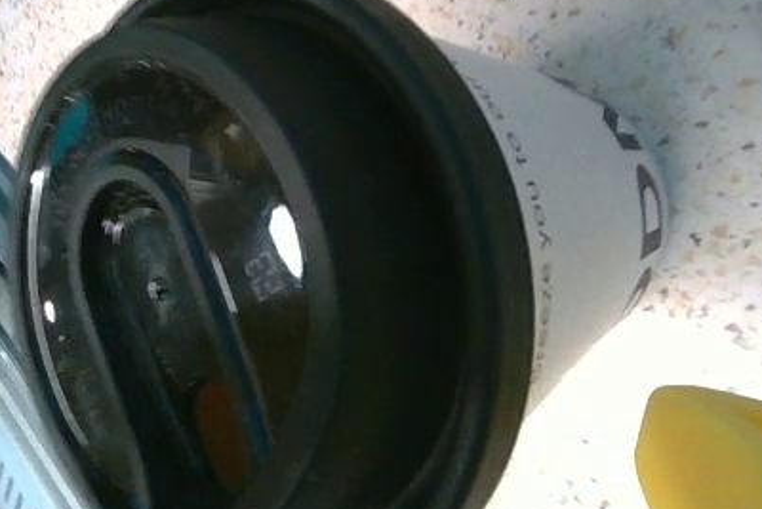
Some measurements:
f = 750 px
Q1. distance from fingertips to the black lid located at (258,271), in centimeters? Leave out the unit.
A1. 2.1

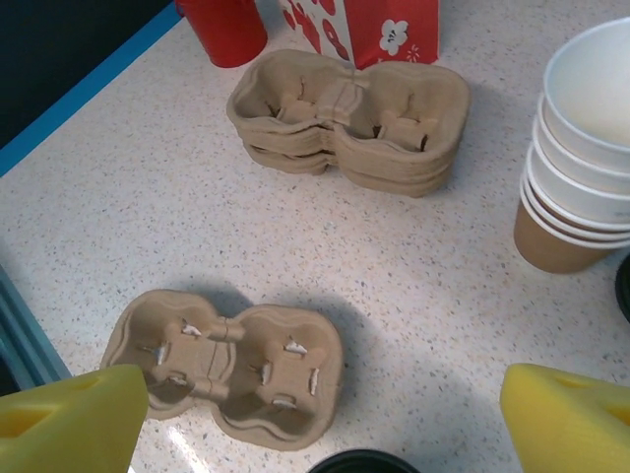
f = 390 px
Q2. distance from fingertips to the black lid located at (345,458), in centimeters? Leave out the unit.
A2. 13.7

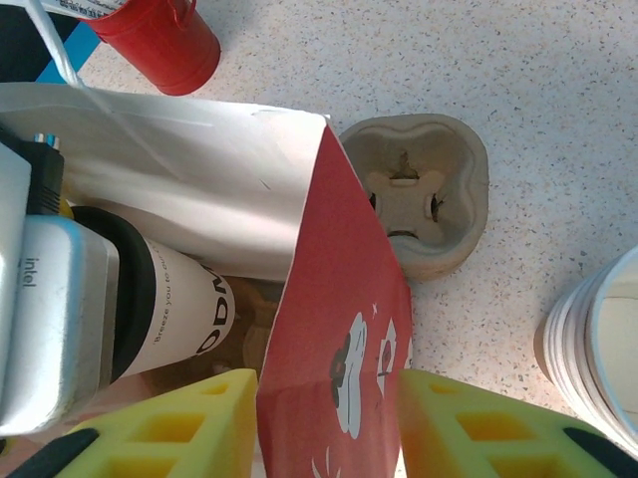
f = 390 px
Q3. distance from fingertips to the black lid, in centimeters? Leave out the unit.
A3. 11.0

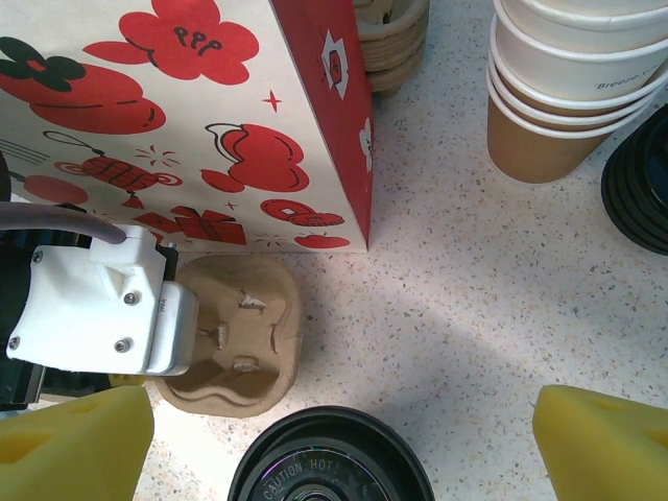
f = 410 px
Q4. distance from fingertips to the cup located at (559,73), in centimeters? Leave out the unit.
A4. 16.8

